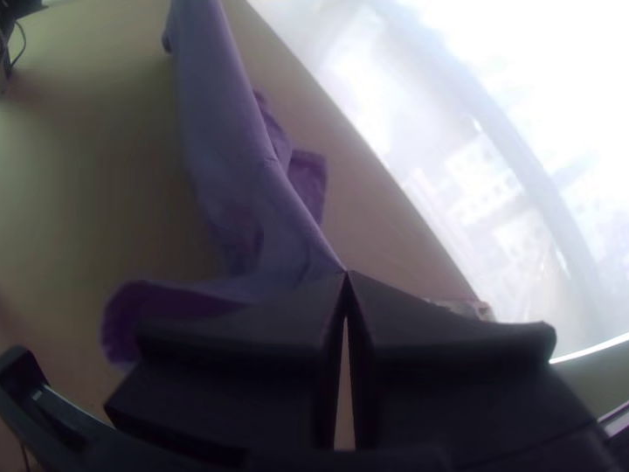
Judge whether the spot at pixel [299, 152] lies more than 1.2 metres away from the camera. No
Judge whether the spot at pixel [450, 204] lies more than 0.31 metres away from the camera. Yes
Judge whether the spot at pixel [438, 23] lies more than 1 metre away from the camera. No
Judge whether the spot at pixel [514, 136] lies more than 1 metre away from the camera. No
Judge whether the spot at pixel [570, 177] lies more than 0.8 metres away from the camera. No
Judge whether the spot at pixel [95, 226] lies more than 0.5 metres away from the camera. No
